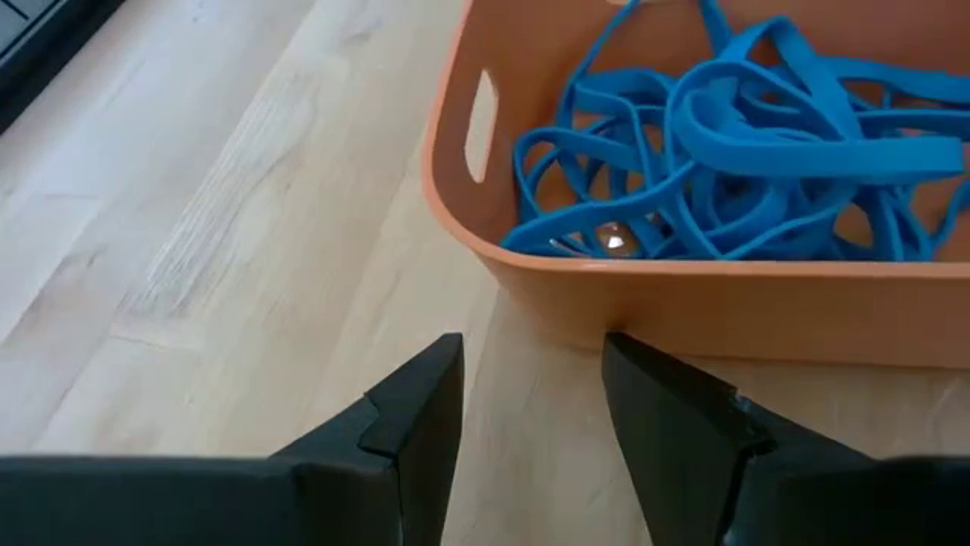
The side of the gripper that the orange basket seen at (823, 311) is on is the right.
